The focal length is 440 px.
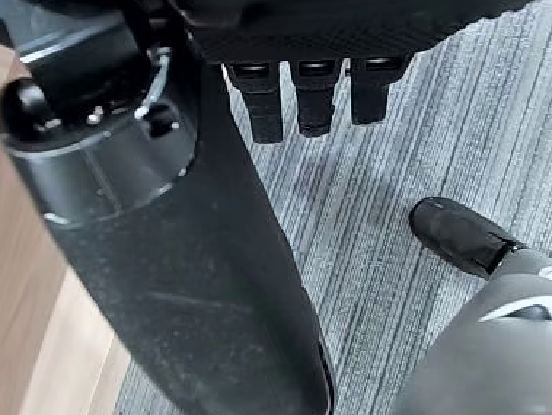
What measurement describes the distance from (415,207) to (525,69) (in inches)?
8.37

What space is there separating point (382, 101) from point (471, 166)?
0.46m

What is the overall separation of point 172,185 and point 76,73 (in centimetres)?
2.1

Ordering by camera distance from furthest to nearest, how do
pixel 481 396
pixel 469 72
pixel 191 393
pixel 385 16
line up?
pixel 469 72 > pixel 481 396 > pixel 191 393 > pixel 385 16

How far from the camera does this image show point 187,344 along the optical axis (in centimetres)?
7.6

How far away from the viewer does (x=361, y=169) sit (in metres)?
0.59

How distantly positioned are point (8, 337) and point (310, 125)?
25.03 inches

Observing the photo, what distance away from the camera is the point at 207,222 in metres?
0.07

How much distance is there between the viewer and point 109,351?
1.968 ft

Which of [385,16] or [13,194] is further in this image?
[13,194]

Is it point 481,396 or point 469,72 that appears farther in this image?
point 469,72

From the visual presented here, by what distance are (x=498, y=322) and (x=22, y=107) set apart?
182 millimetres

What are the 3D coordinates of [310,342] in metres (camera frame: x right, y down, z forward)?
(0.007, 0.027, 0.092)

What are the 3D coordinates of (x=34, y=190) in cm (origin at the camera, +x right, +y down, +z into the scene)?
(-3.4, -0.3, 6.2)

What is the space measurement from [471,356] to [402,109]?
464mm

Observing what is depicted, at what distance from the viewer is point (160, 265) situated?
69 mm

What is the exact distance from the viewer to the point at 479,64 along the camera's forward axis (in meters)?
0.55

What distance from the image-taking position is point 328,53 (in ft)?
0.23

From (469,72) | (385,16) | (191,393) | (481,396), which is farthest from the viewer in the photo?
(469,72)

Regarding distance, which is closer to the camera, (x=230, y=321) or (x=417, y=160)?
(x=230, y=321)

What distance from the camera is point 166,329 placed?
0.07 m

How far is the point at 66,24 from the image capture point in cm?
5.6

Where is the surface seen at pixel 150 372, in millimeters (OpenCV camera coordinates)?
(-22, 28, 80)
